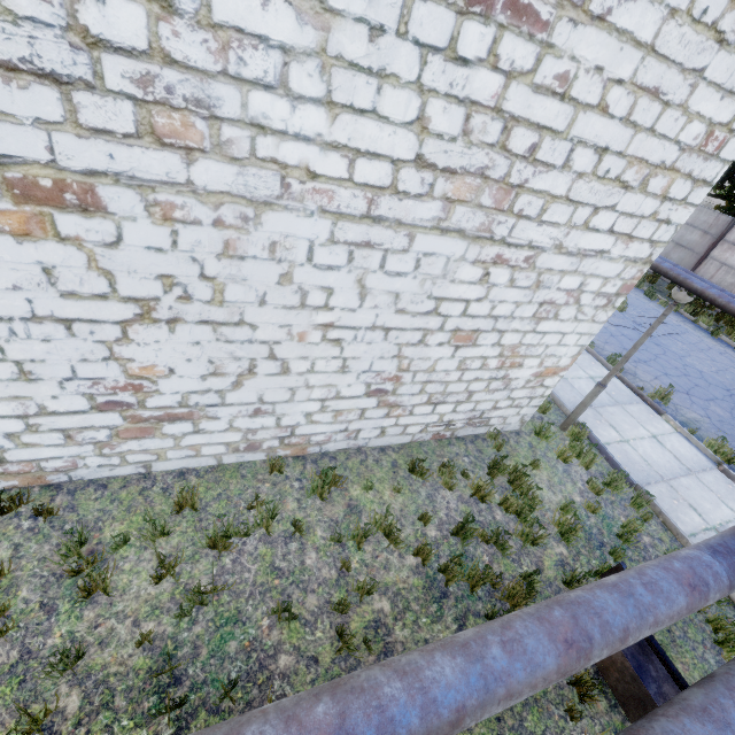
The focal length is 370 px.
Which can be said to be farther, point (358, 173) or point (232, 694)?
point (232, 694)

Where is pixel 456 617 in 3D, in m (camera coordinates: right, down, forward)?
(1.08, 3.03, 4.46)

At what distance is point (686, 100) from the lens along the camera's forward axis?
12.1 feet

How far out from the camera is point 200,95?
250cm

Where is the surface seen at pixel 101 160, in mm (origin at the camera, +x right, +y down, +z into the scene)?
(-1854, -1445, 2562)

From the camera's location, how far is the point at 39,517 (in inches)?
163

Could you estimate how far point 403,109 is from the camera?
2941mm

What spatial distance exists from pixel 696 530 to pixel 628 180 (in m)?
6.33

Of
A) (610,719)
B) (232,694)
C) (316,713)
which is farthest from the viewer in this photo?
(610,719)

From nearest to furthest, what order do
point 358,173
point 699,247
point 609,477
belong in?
1. point 358,173
2. point 609,477
3. point 699,247

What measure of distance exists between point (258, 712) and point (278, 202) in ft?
12.6

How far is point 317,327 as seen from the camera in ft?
13.5

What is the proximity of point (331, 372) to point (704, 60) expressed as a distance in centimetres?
483

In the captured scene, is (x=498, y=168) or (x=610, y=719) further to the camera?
(x=610, y=719)

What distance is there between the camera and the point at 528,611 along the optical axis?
357 cm

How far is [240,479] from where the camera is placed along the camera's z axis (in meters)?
5.10

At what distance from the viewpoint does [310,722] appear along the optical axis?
2.51m

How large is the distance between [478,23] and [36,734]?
6.55 meters

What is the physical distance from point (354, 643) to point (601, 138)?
5.85m

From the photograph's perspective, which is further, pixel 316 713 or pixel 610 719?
pixel 610 719

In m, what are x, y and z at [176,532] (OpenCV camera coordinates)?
(-2.28, 1.97, 4.38)

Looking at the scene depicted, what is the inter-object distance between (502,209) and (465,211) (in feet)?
1.44

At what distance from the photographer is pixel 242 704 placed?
11.2 ft
